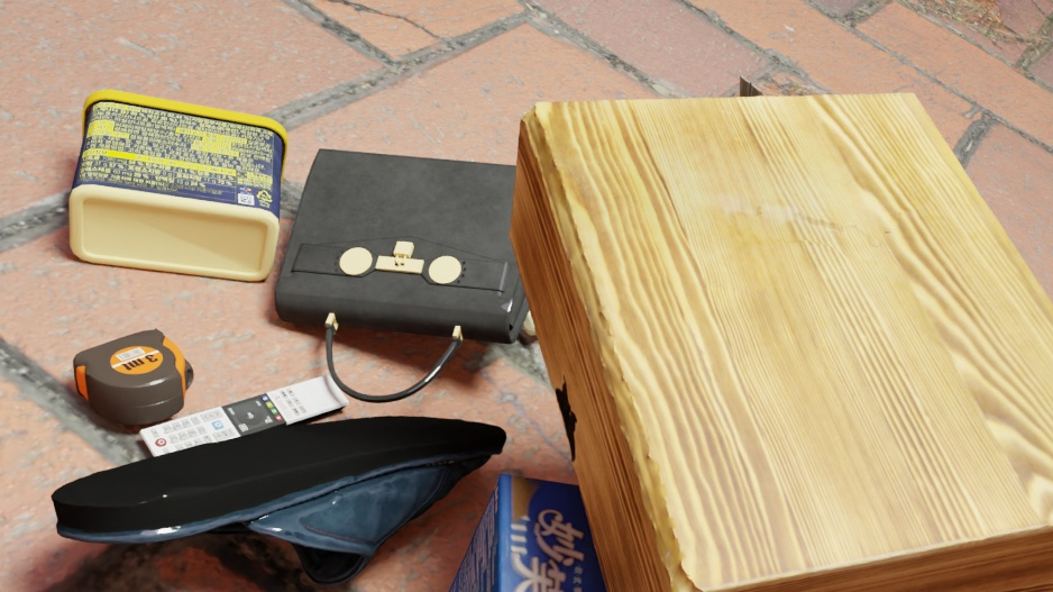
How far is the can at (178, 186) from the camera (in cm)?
73.1
